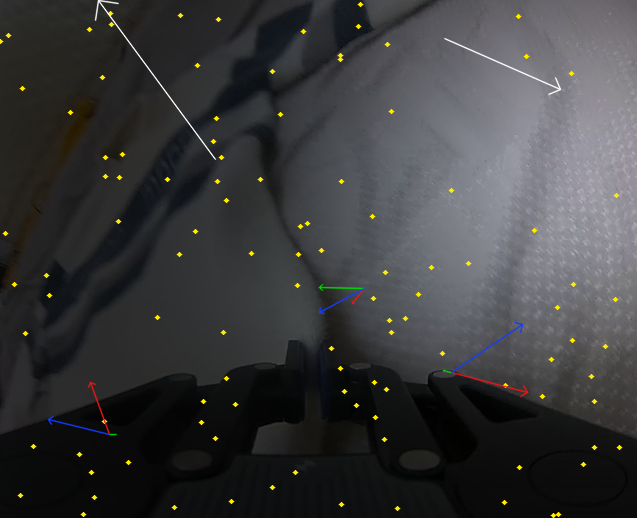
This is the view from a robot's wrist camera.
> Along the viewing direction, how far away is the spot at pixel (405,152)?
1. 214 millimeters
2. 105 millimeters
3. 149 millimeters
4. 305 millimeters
1
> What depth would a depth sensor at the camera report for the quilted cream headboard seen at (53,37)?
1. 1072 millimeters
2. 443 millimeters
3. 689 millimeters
3
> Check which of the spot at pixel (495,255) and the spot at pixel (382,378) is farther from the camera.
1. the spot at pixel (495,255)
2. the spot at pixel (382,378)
1
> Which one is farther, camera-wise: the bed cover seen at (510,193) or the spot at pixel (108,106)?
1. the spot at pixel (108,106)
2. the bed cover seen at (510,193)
1
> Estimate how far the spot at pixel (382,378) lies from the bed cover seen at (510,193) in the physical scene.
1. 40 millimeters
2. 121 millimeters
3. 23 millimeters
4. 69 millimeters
2
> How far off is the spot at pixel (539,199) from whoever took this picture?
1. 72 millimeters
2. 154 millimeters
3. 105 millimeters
2
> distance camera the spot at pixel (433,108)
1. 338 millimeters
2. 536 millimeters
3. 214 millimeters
3
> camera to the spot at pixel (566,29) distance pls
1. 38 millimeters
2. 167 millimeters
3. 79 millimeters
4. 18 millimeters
2
